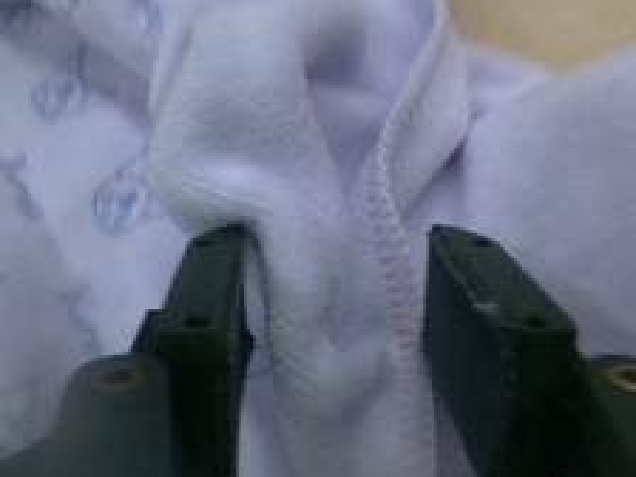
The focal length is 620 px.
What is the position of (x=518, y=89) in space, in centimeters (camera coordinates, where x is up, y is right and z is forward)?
(4.0, 5.4, 16.9)

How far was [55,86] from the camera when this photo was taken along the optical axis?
192 millimetres

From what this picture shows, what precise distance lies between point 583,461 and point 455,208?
0.091 m

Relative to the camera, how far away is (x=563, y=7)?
0.603ft

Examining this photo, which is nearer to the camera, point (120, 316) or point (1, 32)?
point (120, 316)

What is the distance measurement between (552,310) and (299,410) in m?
0.046

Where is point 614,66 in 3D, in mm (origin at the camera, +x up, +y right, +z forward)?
(42, 72, 154)

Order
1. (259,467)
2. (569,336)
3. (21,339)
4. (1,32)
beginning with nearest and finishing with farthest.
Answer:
(569,336) < (259,467) < (21,339) < (1,32)

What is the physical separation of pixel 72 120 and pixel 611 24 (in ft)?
0.525

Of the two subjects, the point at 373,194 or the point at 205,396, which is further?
the point at 373,194

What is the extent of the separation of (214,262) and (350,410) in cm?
3.6

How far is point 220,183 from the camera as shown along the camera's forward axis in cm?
11.4

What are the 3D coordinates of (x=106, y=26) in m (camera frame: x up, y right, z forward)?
(0.062, -0.062, 0.177)

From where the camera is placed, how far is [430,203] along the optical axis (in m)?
0.155

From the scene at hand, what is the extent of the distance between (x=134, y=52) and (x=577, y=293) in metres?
0.133

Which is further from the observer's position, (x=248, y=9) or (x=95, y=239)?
(x=95, y=239)

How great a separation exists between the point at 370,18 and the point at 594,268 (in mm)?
94

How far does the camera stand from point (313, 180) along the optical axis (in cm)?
12.0

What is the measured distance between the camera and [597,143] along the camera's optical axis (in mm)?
145

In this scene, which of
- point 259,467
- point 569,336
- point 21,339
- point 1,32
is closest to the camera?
point 569,336

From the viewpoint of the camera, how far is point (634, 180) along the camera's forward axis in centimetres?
13.6

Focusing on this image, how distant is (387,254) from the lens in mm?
127

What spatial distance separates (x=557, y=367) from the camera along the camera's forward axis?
7.5 centimetres
